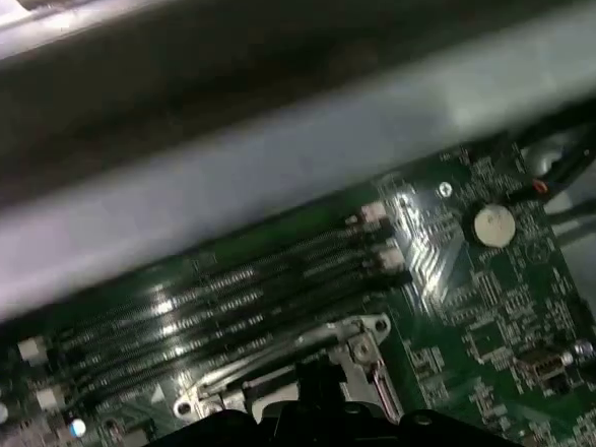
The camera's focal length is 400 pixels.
(1) what is distance between the coin battery @ (492,225) and the point at (520,281)
In cm, please.
Solution: 3
(2) Depth to the point at (532,127), please. In cm, please.
Solution: 21
(3) Estimate how far from the lens the point at (520,281) is. In cm, please.
Solution: 19
(4) I'd like the distance from the camera to the point at (83,400). In cm, please.
Solution: 17
(5) How far do you reckon the point at (45,53) is from the point at (83,400) in cm?
Solution: 17
(6) For this image, is the coin battery @ (492,225) less than 10cm away from the camera? (Y/N)
Solution: N
(7) please estimate depth for the point at (570,234)
In cm, please.
Solution: 21
(8) How far from the camera would you say the point at (534,275) is in cm?
Solution: 19
